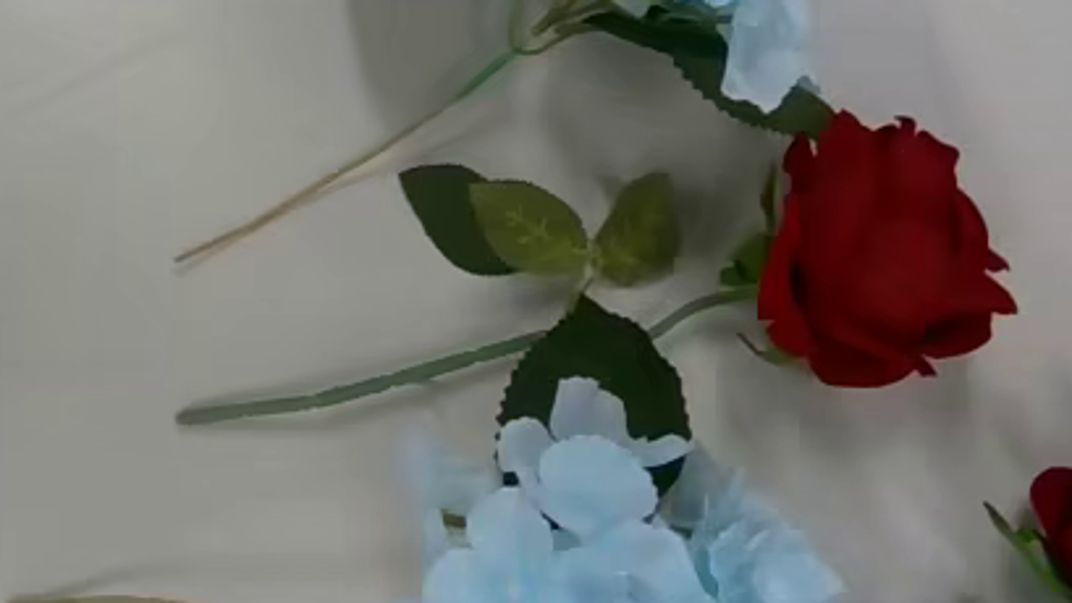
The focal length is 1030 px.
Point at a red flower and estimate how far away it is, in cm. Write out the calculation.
Location: (879, 250)
Endpoints: (816, 142), (921, 376)
Apparent span = √((921 - 816)² + (376 - 142)²) = 256 px
Physical span ≈ 8.2 cm
Depth = focal length · physical span / apparent span = 1030 · 8.2 / 256 = 33.0 cm
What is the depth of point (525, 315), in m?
0.40
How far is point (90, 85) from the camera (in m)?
0.49
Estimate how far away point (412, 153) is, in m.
0.44
